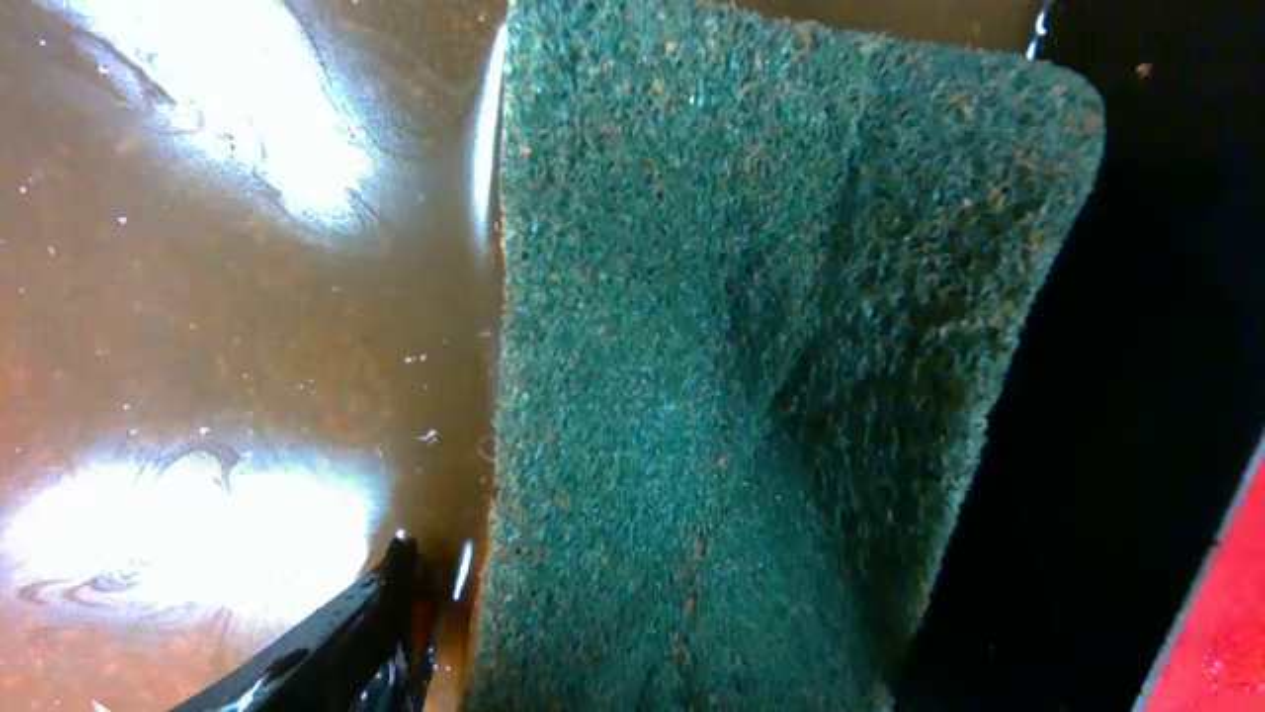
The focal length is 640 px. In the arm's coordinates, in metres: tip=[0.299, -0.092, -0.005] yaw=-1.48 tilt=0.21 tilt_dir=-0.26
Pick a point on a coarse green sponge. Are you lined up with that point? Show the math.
Coarse green sponge: pixel (722, 525)
Spot straight below the gripper: (627, 572)
Offset right in the image ≈ 0.010 m
Offset up in the image ≈ 0.018 m
Image right, in the arm's axes = (cos(yaw), sin(yaw)) = (cos(-1.48), sin(-1.48)) = (0.091, -0.996)
Image up, in the arm's axes = (-sin(yaw), cos(yaw)) = (0.996, 0.091)
Move = offset right · image right + offset up · image up = 0.010 · (0.091, -0.996) + 0.018 · (0.996, 0.091) = (0.019, -0.008) m
Target = tip + move = (0.299, -0.092) + (0.019, -0.008) = (0.318, -0.100) m
Distance to move = √(0.019² + (-0.008)²) = 0.021 m
Lined up (within 0.02 m)? 0.021 ≥ 0.02, so no
